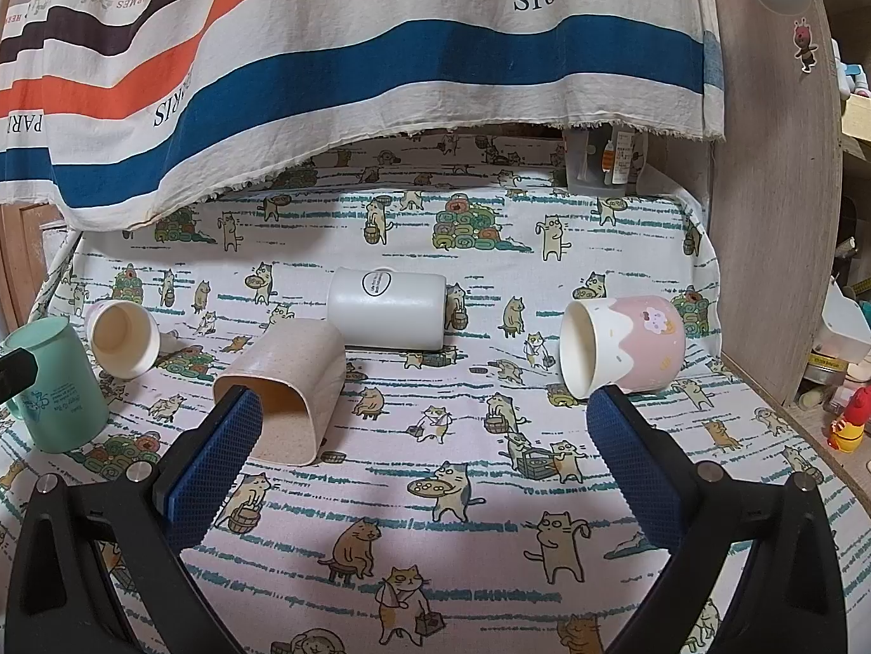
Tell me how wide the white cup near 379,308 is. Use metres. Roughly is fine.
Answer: approximately 0.08 metres
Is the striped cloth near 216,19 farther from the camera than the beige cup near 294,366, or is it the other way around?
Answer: the striped cloth
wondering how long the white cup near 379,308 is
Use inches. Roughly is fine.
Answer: approximately 4 inches
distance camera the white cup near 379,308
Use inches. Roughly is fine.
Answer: approximately 14 inches
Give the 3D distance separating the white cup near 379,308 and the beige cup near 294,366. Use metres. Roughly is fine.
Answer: approximately 0.13 metres
